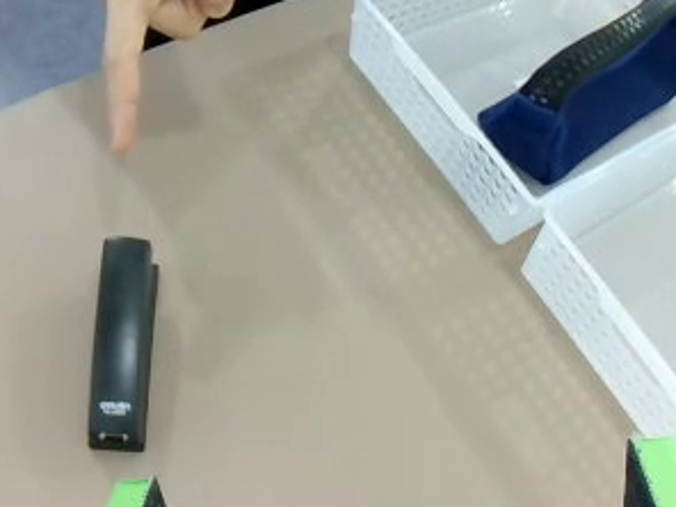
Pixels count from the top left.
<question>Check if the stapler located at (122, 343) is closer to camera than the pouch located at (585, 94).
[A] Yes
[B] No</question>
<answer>A</answer>
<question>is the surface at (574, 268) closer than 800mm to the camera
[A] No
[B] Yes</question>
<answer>B</answer>
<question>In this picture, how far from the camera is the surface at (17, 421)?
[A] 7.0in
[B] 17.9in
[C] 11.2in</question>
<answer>B</answer>
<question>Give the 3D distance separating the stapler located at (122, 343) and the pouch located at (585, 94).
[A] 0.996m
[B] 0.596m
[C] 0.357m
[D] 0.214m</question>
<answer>C</answer>
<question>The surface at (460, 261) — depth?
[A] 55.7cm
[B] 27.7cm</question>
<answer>A</answer>
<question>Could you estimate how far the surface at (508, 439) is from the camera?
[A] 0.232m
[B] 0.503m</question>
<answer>B</answer>
